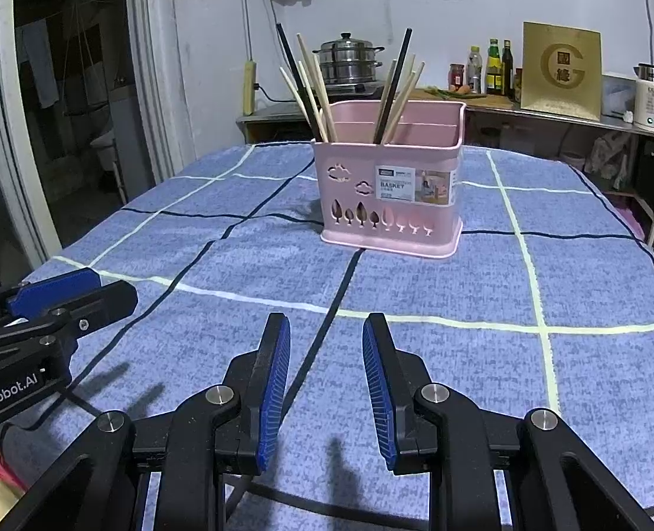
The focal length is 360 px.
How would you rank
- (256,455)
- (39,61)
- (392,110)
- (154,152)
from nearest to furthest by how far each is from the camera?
1. (256,455)
2. (392,110)
3. (154,152)
4. (39,61)

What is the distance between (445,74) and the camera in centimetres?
142.9

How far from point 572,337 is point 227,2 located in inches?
62.21

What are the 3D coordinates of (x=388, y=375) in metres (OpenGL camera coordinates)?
(0.016, -0.028, -0.089)

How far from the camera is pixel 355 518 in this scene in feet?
0.49

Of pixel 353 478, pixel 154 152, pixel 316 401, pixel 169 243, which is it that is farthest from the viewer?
pixel 154 152

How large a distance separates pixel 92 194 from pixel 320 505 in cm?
348.7

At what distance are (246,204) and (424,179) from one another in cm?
27.5

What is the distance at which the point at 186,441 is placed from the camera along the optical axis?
65mm

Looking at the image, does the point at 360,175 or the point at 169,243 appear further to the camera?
the point at 169,243

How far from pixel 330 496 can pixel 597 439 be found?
0.16m

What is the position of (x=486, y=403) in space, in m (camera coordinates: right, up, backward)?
(0.098, -0.087, -0.199)

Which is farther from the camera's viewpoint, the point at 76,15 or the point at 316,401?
the point at 76,15

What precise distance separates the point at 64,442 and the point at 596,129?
5.794 feet

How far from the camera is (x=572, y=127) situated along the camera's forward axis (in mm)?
1238

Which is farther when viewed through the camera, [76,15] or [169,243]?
[76,15]

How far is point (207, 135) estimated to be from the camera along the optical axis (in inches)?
51.07

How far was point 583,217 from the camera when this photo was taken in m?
0.38

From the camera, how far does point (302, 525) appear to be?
0.486 ft

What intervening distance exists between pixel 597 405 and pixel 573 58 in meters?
1.17

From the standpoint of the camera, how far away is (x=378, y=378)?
3.85 inches

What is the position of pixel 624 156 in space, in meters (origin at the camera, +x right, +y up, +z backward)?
(1.270, 0.427, -1.101)

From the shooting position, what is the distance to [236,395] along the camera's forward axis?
8.1cm
